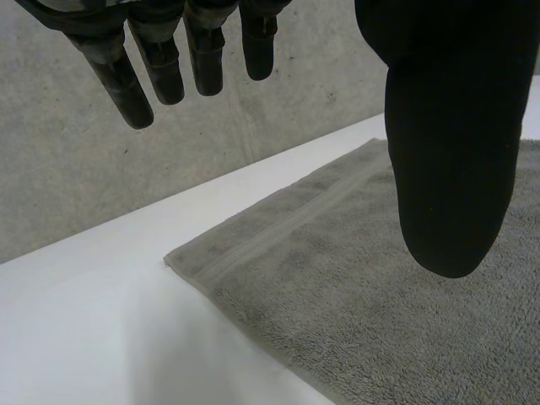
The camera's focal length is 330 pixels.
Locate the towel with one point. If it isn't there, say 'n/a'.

(279, 261)

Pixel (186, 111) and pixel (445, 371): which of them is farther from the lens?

Between pixel (186, 111) and pixel (445, 371), the one lying at greater depth is pixel (186, 111).

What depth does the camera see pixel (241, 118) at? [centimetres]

The z-distance from the camera to pixel (241, 118) is 62.5 centimetres.

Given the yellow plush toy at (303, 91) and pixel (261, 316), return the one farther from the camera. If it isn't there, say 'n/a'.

n/a

